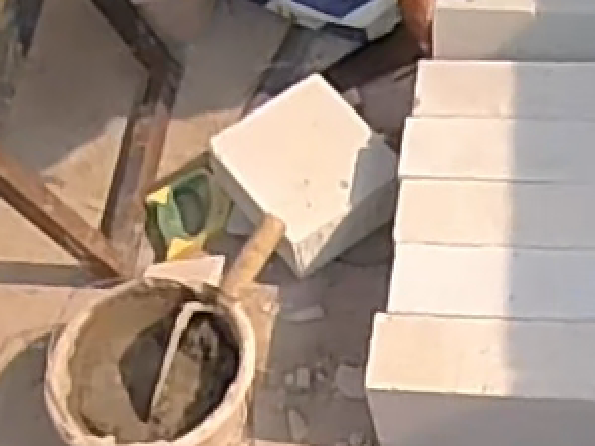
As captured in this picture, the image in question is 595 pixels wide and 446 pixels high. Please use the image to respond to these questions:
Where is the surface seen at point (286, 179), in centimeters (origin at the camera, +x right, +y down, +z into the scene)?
(-1.5, -6.2, 165.5)

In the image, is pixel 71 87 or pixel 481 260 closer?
pixel 481 260

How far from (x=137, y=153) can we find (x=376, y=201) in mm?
437

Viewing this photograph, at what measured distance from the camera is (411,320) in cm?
138.4

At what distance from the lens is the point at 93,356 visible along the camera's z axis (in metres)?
1.52

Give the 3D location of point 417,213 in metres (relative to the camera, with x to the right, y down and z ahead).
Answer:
(0.154, -0.012, 1.470)

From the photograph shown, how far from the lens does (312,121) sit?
168.7cm

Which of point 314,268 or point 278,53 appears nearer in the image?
point 314,268

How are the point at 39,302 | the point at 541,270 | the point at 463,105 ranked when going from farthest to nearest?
the point at 39,302 > the point at 463,105 > the point at 541,270

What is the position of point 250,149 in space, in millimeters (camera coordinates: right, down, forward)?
(-68, -107, 1691)

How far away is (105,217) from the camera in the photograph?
180.2cm

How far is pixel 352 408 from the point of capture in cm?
154.1

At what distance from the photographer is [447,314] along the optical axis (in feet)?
4.52

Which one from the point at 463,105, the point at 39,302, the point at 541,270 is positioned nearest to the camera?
the point at 541,270

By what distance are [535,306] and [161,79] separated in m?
0.79

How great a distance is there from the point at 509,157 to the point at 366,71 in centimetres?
45.0

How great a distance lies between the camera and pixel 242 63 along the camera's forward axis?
1929mm

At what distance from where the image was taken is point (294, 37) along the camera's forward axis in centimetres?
193.2

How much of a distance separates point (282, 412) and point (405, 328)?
0.935 feet

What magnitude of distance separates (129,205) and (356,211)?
1.248 feet

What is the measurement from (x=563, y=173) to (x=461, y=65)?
0.23 m

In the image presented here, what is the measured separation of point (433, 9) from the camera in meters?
1.62

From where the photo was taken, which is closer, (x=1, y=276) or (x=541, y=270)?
(x=541, y=270)
